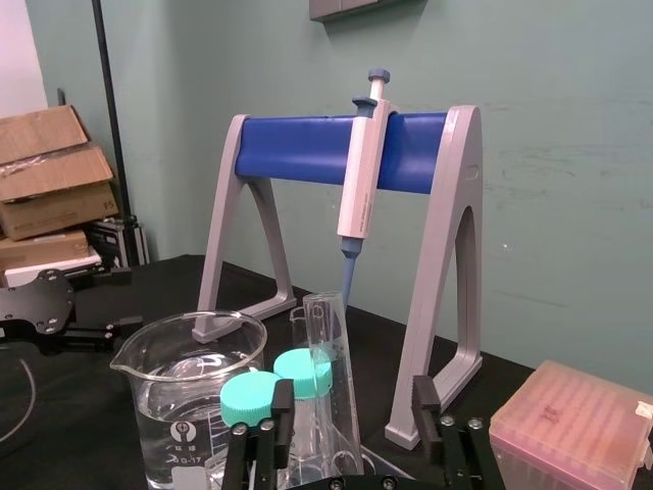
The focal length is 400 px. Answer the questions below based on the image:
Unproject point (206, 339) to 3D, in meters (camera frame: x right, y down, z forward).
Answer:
(-0.097, 0.069, 0.313)

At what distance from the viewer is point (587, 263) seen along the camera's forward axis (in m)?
0.632

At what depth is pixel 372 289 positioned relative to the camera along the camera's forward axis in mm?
938

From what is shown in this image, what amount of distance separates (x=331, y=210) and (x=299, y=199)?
0.360ft

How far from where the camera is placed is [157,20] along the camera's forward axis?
1.295 m

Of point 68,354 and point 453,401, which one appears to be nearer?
point 453,401

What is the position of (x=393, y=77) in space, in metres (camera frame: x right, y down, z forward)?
(0.123, -0.342, 0.785)

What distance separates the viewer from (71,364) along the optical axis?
45.1cm

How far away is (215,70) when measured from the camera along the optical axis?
1150mm

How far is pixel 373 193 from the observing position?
351mm

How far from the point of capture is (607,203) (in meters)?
0.597

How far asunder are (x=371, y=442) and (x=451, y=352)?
180mm

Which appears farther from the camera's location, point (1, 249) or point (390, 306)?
point (1, 249)

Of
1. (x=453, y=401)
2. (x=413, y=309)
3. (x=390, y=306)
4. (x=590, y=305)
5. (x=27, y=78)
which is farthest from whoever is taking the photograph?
(x=27, y=78)

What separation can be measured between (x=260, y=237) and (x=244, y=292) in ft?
1.709

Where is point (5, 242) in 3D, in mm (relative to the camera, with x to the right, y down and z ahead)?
(-1260, -35, 1543)

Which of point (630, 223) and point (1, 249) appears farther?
point (1, 249)

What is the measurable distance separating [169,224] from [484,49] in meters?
1.267

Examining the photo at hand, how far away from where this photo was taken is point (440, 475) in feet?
1.008

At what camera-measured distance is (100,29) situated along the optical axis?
1.007 m

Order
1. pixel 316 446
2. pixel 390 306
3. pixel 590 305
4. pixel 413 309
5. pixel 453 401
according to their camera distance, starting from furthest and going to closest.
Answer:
1. pixel 390 306
2. pixel 590 305
3. pixel 453 401
4. pixel 413 309
5. pixel 316 446

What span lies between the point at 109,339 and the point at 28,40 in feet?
8.470

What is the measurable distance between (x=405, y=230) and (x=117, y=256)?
4.311 feet
